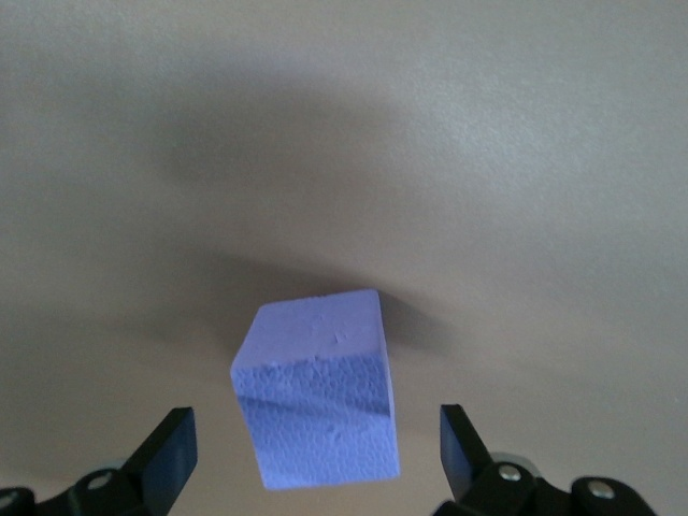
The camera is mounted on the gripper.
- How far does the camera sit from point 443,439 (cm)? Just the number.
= 14.5
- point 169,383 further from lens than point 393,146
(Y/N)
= Y.
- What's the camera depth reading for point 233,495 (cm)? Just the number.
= 24.9
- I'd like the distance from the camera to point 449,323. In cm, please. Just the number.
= 20.4
